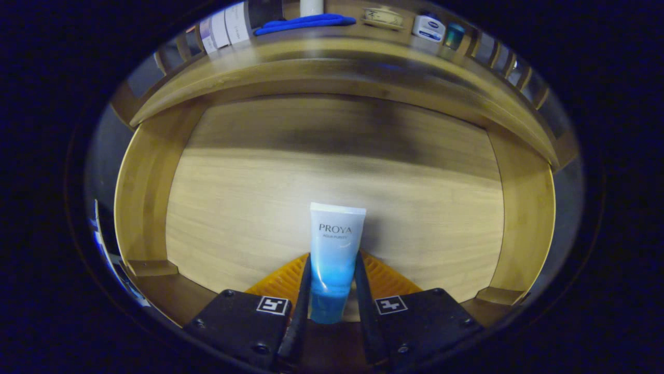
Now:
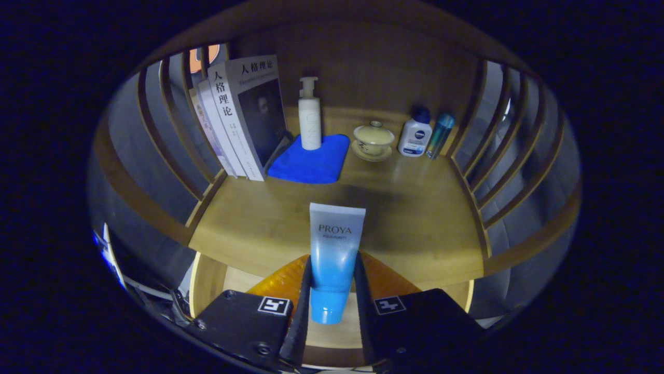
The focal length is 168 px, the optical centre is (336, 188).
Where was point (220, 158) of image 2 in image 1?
[210, 39]
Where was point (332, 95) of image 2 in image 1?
out of view
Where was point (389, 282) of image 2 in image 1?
on the gripper
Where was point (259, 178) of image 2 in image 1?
[245, 39]
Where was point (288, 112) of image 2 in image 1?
out of view
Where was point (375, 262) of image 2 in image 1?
on the gripper
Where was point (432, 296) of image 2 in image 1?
on the gripper
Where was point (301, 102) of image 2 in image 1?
out of view
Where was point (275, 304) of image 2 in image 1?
on the gripper
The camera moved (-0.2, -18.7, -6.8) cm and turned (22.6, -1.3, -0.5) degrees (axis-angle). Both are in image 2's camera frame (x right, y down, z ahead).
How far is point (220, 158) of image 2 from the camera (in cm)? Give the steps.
Match in image 1: (210, 39)
Lens distortion: too large to triangulate
Estimated depth ≈ 24.6 cm
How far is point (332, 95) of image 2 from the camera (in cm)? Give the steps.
Match in image 1: out of view, so can't triangulate
Estimated depth ≈ 27.3 cm
